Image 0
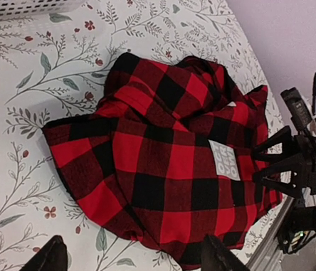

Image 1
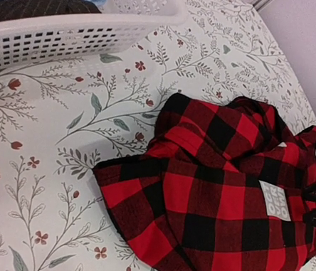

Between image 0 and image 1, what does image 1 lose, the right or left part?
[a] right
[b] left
[a] right

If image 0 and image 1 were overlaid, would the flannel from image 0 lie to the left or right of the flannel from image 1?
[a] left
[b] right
[a] left

